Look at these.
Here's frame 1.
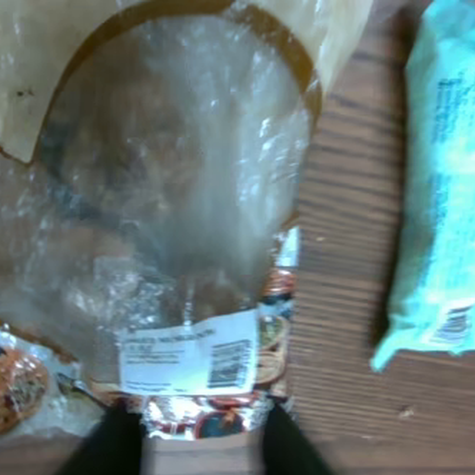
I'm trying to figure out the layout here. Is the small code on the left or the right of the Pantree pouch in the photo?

right

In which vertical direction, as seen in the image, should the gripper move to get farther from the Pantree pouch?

down

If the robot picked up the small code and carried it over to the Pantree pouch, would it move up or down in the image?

up

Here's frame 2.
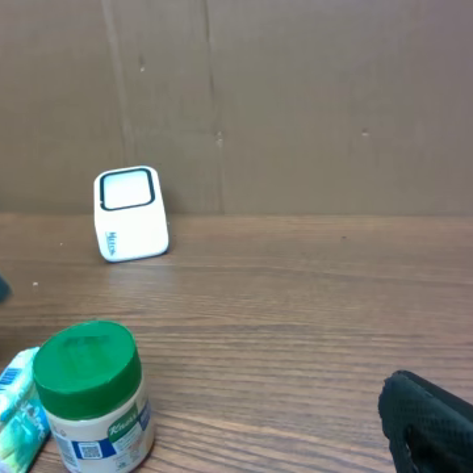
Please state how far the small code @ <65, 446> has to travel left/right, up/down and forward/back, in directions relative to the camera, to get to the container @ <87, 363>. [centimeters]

right: 1.5 cm, up: 5.3 cm, back: 0.3 cm

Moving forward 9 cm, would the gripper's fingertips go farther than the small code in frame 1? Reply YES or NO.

YES

